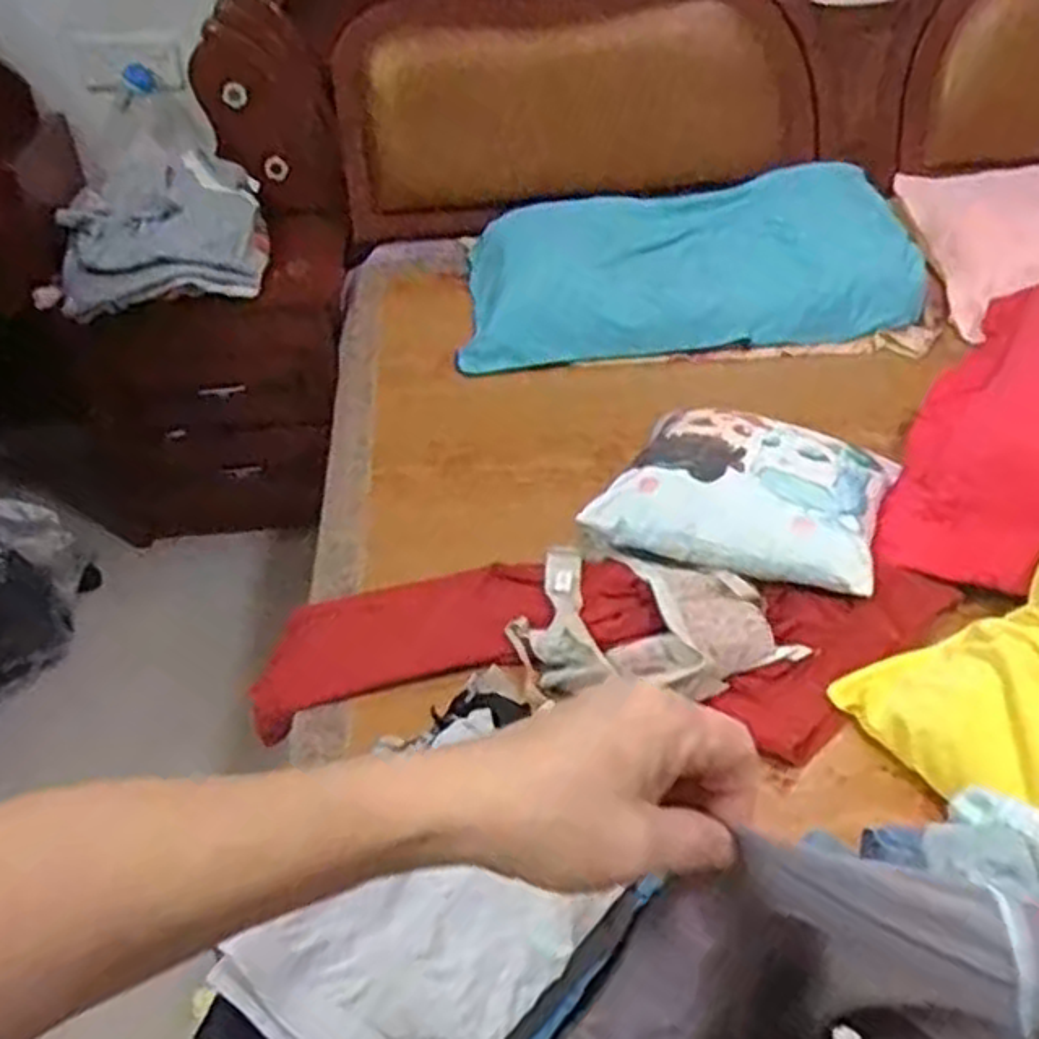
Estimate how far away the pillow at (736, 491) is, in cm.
115.7
